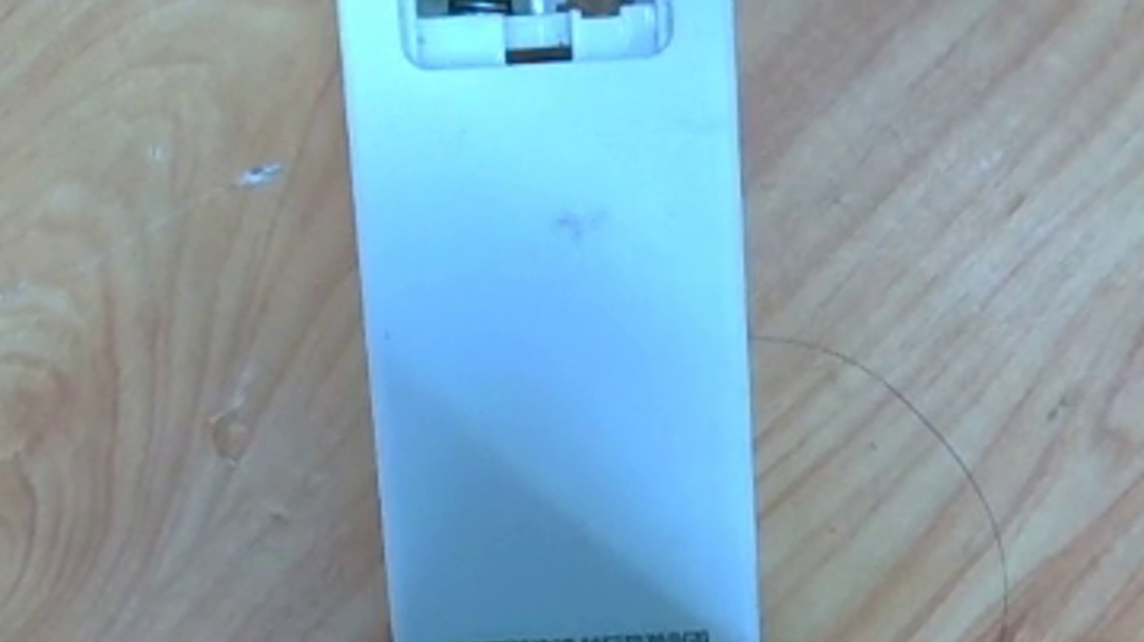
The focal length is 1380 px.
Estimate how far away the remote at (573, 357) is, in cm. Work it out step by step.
True span ≈ 3.4 cm
Edges: (371, 369), (748, 348)
Span in pixels = √((748 − 371)² + (369 − 348)²) = 378 px
Depth = focal length × true span ÷ span in pixels = 1380 × 3.4 ÷ 378 = 12.4 cm
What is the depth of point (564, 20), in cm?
12.1
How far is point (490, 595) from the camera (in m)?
0.128
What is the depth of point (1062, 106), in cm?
14.2
